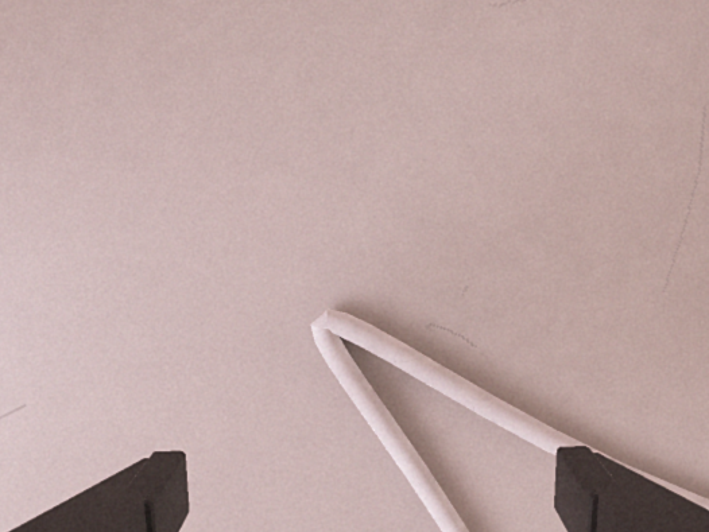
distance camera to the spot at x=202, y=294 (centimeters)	16.9
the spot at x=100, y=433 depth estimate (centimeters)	17.5
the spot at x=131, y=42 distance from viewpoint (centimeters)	16.0
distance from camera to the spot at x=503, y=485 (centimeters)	17.7
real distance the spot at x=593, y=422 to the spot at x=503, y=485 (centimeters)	3.3
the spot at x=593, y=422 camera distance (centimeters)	17.4
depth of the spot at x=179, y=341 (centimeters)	17.1
